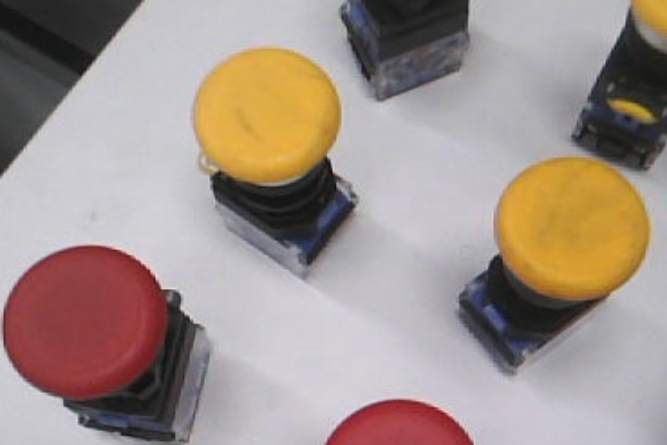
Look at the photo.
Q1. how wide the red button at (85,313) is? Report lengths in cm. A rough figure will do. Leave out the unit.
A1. 4

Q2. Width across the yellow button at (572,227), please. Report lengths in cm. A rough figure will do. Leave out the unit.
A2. 4

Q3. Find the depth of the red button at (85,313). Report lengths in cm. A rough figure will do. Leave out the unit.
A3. 21

